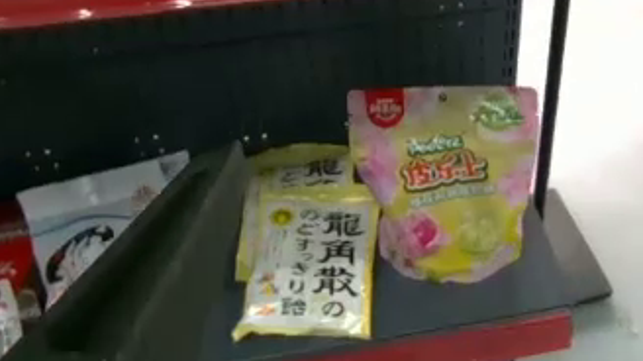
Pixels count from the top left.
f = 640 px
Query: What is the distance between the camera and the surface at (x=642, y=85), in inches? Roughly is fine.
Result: 62
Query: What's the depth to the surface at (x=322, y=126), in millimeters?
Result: 811
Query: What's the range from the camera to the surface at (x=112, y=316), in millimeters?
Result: 87
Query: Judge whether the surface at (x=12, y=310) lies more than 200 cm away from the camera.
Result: no
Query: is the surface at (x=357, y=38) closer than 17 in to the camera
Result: no
